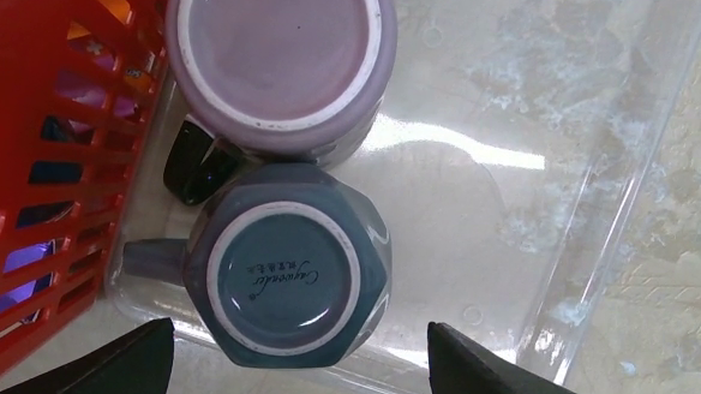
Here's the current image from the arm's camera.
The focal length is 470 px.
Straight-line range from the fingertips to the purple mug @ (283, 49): 97mm.
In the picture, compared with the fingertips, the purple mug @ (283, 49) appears higher.
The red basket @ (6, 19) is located 113mm from the end effector's fingertips.
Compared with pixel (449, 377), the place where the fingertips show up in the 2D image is higher.
